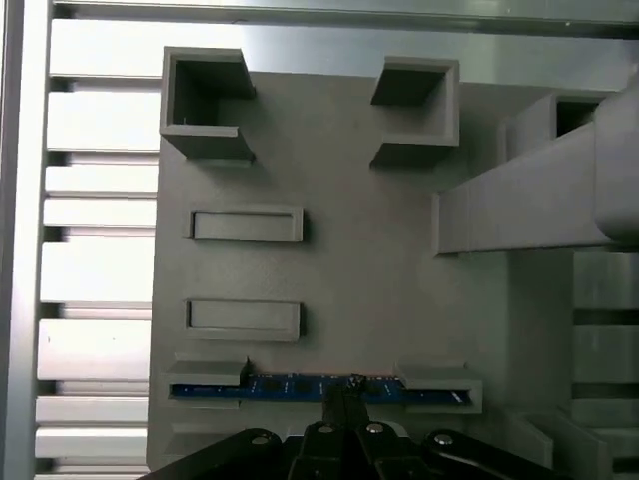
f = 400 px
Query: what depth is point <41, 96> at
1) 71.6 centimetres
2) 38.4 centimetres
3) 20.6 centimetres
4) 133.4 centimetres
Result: 3
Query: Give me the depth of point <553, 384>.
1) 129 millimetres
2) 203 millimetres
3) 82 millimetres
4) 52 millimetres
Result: 2
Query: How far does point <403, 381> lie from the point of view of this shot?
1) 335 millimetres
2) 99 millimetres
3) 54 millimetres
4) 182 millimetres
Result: 4
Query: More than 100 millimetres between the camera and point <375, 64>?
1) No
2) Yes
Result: 2
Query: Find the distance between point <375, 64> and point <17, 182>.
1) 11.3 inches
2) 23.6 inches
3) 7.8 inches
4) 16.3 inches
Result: 3
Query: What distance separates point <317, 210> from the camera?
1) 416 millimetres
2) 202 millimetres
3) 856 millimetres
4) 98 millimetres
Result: 2
